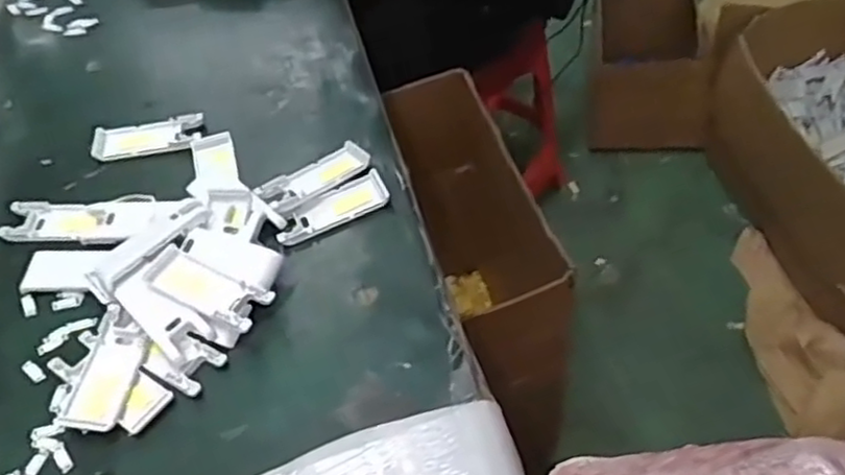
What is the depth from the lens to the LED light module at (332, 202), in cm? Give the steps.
Edges: (277, 240), (384, 183)
True size across the view ~ 11.0 cm
Size in pixels = sqrt((384 - 277)**2 + (240 - 183)**2) = 121 px
Focal length ~ 710 px
Depth = focal length * true size / size in pixels = 710 * 11.0 / 121 = 64.5 cm
